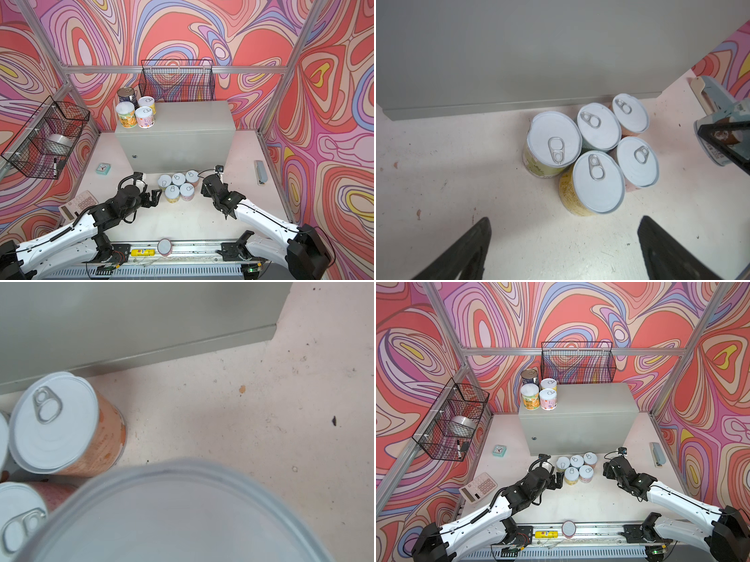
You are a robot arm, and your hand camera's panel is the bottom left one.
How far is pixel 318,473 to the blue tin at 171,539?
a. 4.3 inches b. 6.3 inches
b

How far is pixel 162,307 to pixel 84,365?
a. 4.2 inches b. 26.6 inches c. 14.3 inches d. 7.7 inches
a

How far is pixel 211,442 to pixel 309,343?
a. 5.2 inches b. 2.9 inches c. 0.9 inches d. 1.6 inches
a

